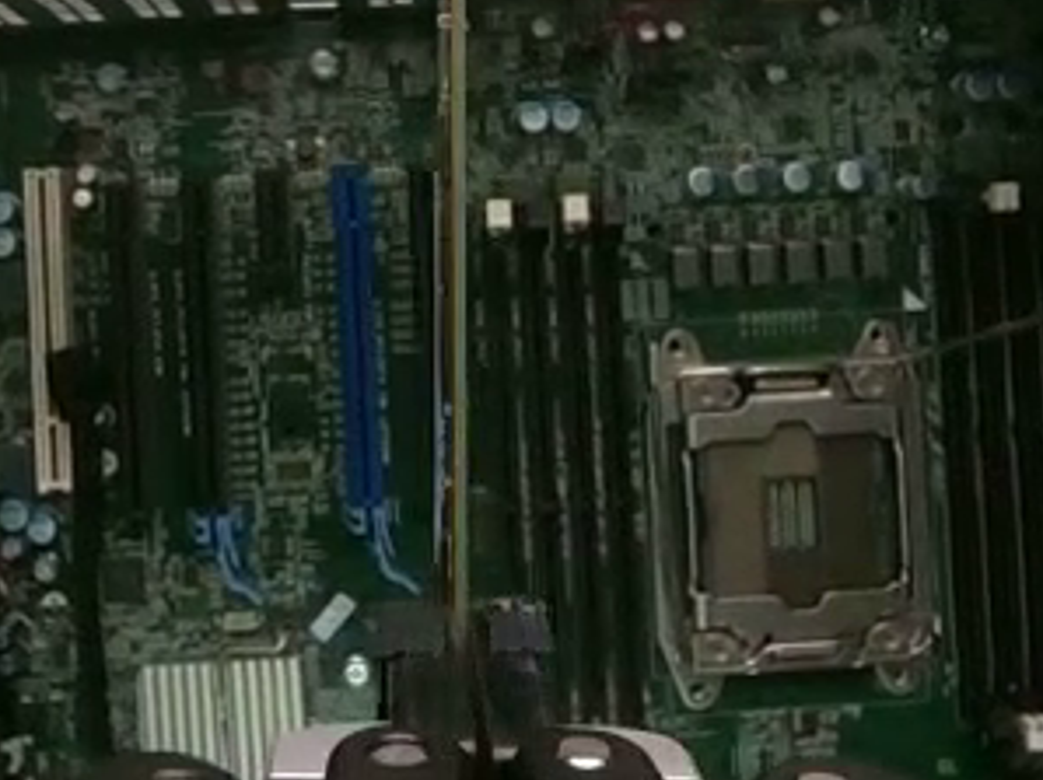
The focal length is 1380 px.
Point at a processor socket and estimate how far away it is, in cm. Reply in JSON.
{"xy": [789, 466], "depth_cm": 37.7}
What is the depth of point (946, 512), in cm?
37.9
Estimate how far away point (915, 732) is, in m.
0.377
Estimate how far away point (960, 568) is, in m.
0.378
